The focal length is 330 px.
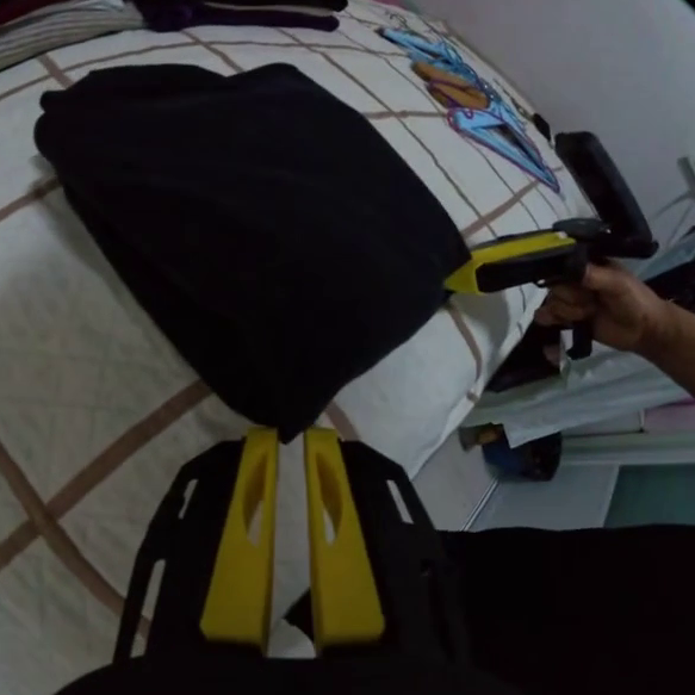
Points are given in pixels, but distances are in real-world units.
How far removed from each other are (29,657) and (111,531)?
11.5cm

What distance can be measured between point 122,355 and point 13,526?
5.13 inches

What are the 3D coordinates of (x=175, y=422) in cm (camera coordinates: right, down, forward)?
(-10.6, 4.4, 18.6)

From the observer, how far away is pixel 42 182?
0.187 meters

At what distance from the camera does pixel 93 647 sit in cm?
10.5

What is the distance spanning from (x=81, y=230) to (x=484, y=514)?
167.9 cm

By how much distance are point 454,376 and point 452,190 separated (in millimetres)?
294

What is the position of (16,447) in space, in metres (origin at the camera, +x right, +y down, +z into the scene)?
(-0.195, 0.047, 0.128)

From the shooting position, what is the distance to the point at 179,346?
19.9 cm

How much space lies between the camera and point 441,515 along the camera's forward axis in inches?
49.96

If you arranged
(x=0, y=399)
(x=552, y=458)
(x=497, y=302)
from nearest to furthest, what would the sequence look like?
(x=0, y=399) < (x=497, y=302) < (x=552, y=458)

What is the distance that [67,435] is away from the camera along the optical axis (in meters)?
0.148

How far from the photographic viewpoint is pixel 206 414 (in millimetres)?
198

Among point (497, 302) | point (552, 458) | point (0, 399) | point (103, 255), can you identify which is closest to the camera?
point (0, 399)

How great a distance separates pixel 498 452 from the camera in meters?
1.417

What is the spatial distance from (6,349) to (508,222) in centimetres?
66.1

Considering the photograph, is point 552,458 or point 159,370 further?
point 552,458

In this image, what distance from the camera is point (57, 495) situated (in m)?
0.132

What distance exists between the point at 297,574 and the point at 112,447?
155 mm

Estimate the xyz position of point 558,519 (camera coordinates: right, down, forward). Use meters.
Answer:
(0.915, 0.630, 1.144)

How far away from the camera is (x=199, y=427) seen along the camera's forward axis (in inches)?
7.60

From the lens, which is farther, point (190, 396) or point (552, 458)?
point (552, 458)
